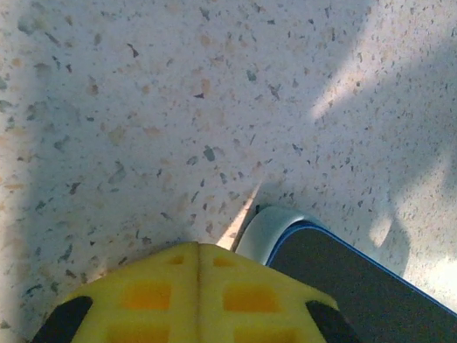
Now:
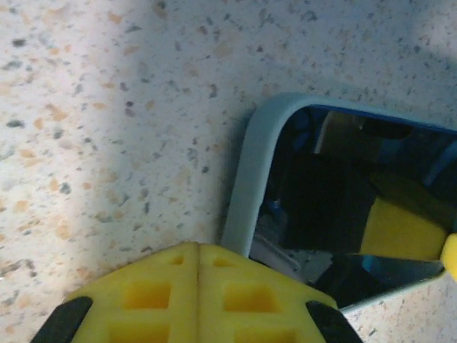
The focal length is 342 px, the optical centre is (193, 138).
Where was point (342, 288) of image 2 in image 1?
out of view
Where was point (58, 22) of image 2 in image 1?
out of view
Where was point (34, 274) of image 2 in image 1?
out of view
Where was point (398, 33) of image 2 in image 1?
[342, 202]
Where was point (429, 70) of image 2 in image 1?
[372, 213]
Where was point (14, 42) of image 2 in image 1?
out of view
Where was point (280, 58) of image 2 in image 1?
hidden
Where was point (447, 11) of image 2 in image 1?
[387, 154]
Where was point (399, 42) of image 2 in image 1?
[343, 209]
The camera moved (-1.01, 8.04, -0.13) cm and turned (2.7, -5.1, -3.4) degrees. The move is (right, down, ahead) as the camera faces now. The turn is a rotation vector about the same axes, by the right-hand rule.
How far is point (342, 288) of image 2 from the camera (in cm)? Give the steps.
Same point in image 1: out of view, so can't triangulate
Depth ≈ 12.7 cm
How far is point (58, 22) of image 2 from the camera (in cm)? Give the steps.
Same point in image 1: out of view, so can't triangulate
Depth ≈ 6.9 cm
